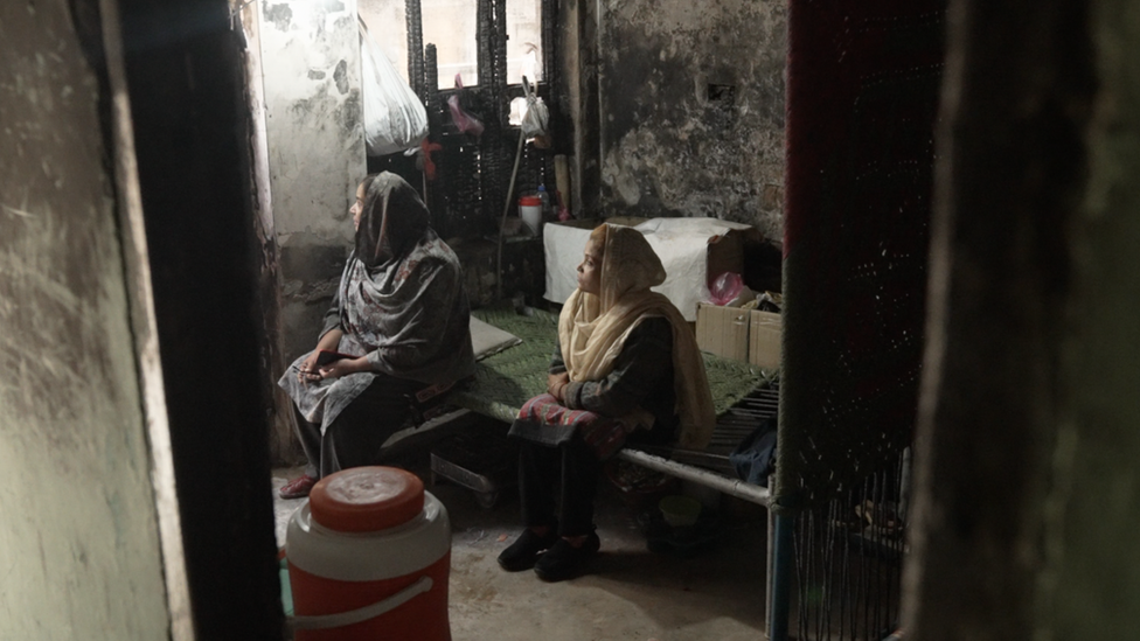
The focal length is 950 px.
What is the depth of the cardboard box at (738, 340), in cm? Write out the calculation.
Edges: (694, 326), (782, 343)
True size ≈ 39.7 cm
Size in pixels = √((782 − 694)² + (343 − 326)²) = 90 px
Depth = focal length × true size ÷ size in pixels = 950 × 39.7 ÷ 90 = 419.1 cm
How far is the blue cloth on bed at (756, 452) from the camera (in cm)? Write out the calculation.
Edges: (769, 418), (762, 487)
True size ≈ 22.2 cm
Size in pixels = √((769 − 762)² + (487 − 418)²) = 69 px
Depth = focal length × true size ÷ size in pixels = 950 × 22.2 ÷ 69 = 305.7 cm
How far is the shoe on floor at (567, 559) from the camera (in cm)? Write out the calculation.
Edges: (534, 565), (598, 551)
True size ≈ 23.5 cm
Size in pixels = √((598 − 534)² + (565 − 551)²) = 66 px
Depth = focal length × true size ÷ size in pixels = 950 × 23.5 ÷ 66 = 338.3 cm
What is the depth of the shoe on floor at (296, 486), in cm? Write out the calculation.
Edges: (279, 496), (318, 479)
True size ≈ 17.8 cm
Size in pixels = √((318 − 279)² + (496 − 479)²) = 43 px
Depth = focal length × true size ÷ size in pixels = 950 × 17.8 ÷ 43 = 393.3 cm
